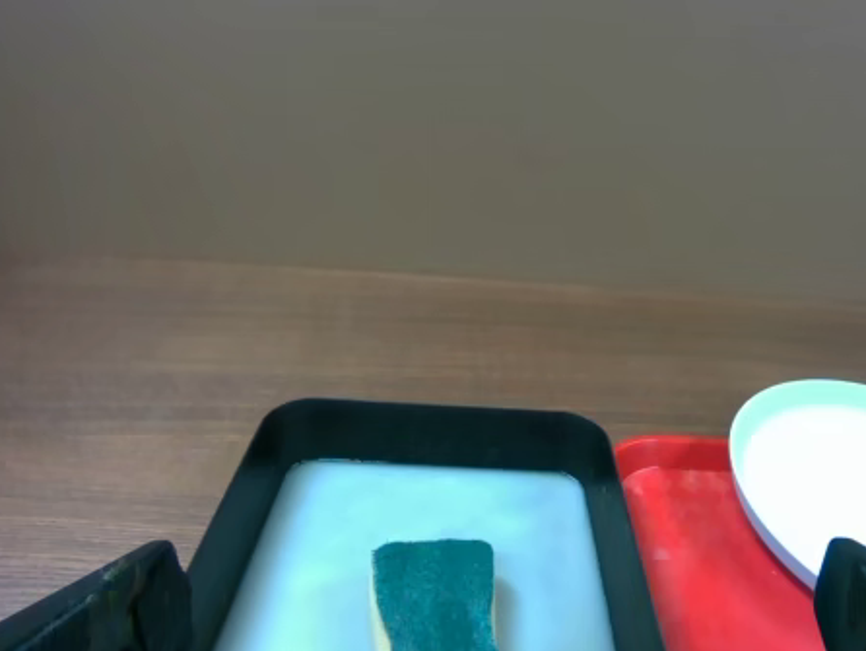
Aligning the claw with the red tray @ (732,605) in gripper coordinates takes 11 cm right and 17 cm down.
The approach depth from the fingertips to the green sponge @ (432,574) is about 12 cm.
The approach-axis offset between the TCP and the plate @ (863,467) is 24 cm.
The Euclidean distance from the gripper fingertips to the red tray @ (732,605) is 25 cm.
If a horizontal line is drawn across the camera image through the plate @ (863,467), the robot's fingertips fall below it.
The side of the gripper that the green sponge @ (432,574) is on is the left.
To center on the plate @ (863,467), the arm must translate right.
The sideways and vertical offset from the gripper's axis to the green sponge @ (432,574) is 3 cm left and 13 cm down.
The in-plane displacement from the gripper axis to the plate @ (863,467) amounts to 22 cm right and 16 cm down.
